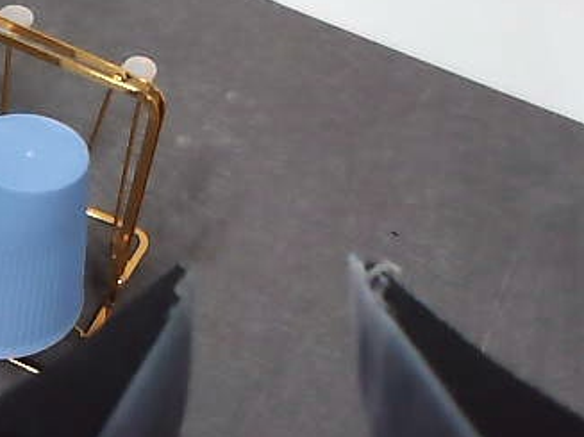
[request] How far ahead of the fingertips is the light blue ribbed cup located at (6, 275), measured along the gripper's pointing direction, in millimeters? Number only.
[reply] 212
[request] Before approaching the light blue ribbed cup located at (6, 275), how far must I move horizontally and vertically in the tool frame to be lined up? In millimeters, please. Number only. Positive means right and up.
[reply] -131, -128
